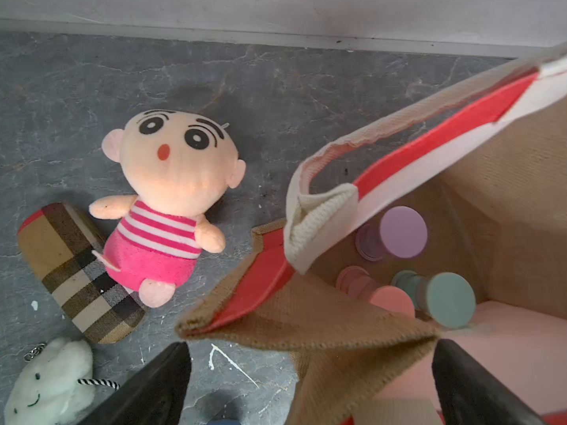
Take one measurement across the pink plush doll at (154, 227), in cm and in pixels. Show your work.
Physical size ≈ 16.8 cm
Opposite edges: (137, 290), (185, 113)
Size in pixels = √((185 - 137)² + (290 - 113)²) = 183 px
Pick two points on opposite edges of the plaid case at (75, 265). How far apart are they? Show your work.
Physical size ≈ 15.7 cm
Opposite edges: (36, 212), (127, 335)
Size in pixels = √((127 - 36)² + (335 - 212)²) = 153 px
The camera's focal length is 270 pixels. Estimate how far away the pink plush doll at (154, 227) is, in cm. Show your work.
Depth = focal length · physical size / size in pixels = 270 · 16.8 / 183 = 24.8 cm
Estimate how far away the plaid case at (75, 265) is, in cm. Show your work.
Depth = focal length · physical size / size in pixels = 270 · 15.7 / 153 = 27.7 cm
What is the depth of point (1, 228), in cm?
30.8
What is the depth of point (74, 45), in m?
0.355
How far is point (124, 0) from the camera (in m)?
0.329
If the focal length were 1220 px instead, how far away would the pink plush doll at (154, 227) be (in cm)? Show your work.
Depth = focal length · physical size / size in pixels = 1220 · 16.8 / 183 = 112.0 cm
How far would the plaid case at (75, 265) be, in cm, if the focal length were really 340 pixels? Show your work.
Depth = focal length · physical size / size in pixels = 340 · 15.7 / 153 = 34.9 cm
